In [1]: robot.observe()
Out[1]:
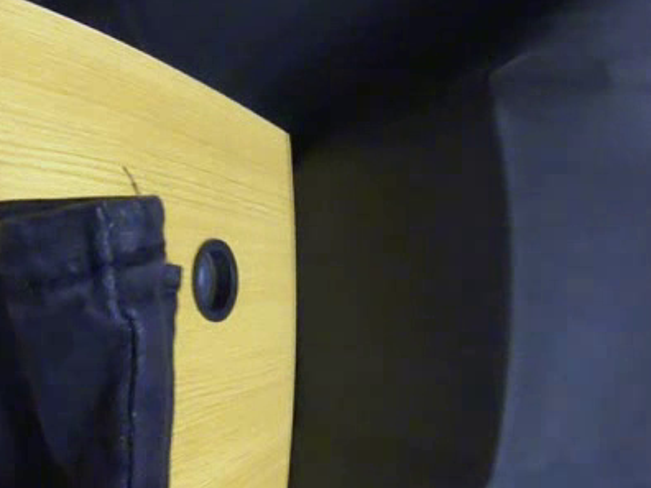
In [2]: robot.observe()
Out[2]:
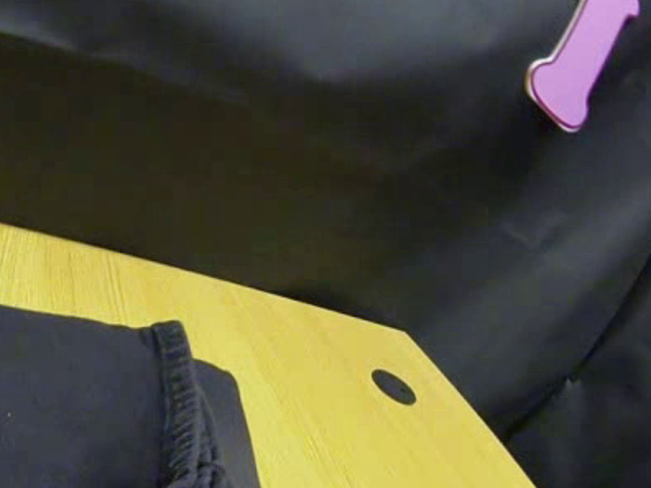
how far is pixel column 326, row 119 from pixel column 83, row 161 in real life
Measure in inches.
7.8
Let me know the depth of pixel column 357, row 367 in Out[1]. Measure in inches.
16.4
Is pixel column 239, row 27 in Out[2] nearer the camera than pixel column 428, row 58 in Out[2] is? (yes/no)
yes
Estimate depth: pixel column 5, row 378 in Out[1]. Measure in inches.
4.7
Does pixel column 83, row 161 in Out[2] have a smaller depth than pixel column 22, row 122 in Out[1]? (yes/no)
no
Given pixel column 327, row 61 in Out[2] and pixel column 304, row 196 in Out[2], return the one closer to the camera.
pixel column 327, row 61 in Out[2]
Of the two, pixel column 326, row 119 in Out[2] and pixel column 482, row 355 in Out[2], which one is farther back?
pixel column 482, row 355 in Out[2]
